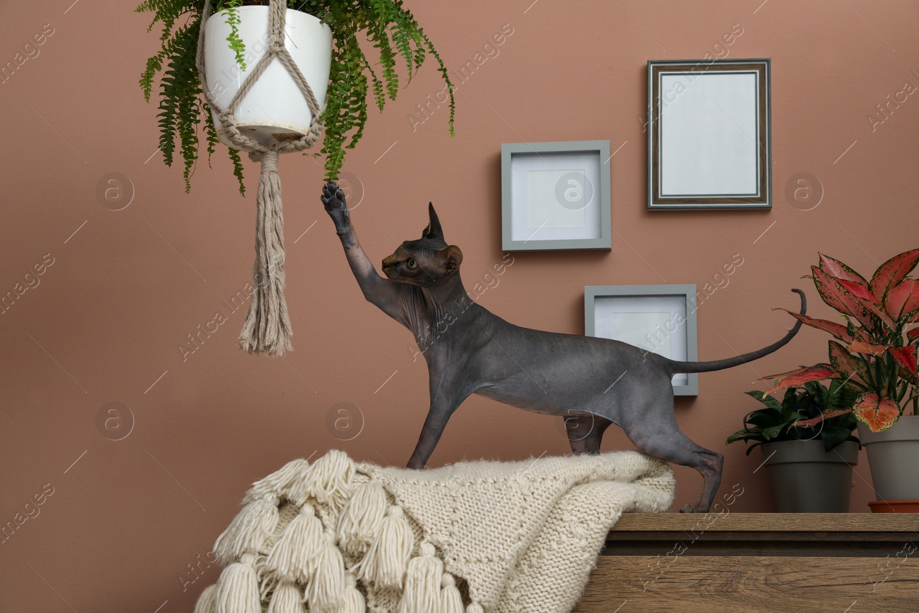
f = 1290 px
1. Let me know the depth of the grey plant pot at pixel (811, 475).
1929 mm.
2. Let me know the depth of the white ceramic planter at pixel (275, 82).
1741 mm.
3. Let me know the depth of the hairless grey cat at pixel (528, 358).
1854 mm.
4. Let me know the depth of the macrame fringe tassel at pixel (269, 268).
1757 mm.
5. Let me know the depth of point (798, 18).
2255 mm.
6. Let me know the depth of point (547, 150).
2209 mm.
